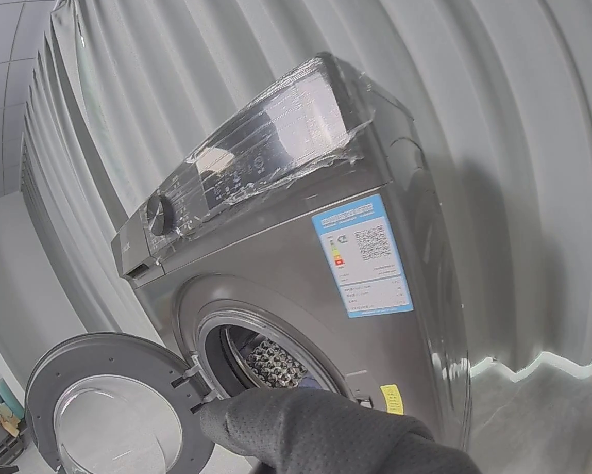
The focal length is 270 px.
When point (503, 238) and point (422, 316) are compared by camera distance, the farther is point (503, 238).
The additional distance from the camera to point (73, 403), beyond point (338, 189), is 15.2 centimeters.
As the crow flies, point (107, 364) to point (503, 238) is 97.7 centimeters.
